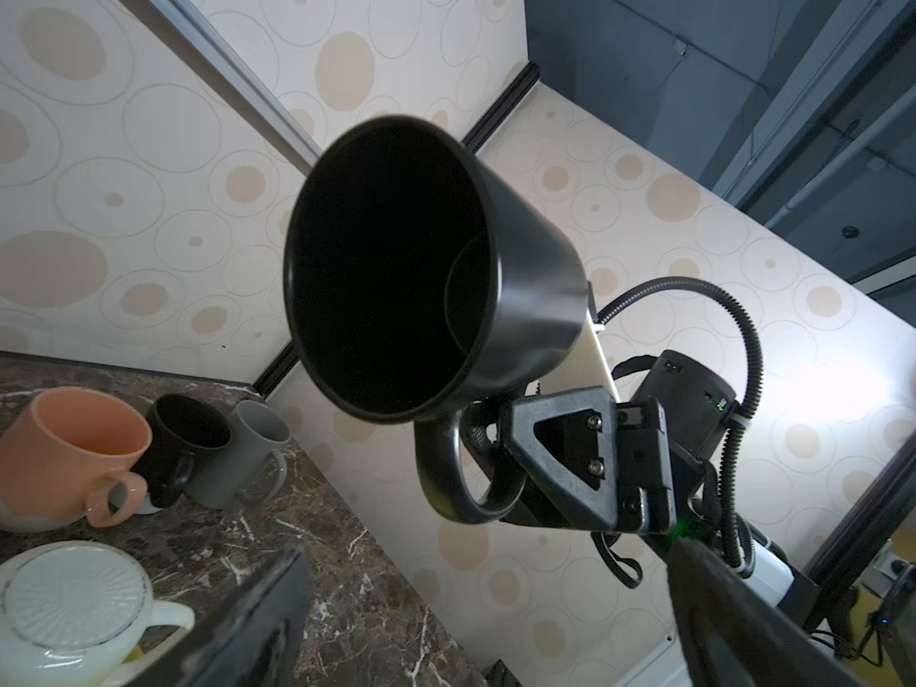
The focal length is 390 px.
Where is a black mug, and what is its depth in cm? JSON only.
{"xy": [189, 425], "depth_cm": 46.6}
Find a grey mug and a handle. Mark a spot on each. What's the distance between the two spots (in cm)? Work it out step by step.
Grey mug: pixel (227, 473), depth: about 49.1 cm
Handle: pixel (101, 518), depth: about 34.5 cm
Difference in the image plane: about 1.7 cm
Depth difference = 49.1 - 34.5 = 14.6 cm
Total distance = sqrt(difference in the image plane^2 + depth difference^2) = sqrt(1.7^2 + 14.6^2) = 14.7 cm
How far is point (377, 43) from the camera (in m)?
0.597
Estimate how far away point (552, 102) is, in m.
0.891
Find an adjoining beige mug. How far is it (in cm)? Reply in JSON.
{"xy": [67, 451], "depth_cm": 32.3}
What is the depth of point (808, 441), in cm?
68.6
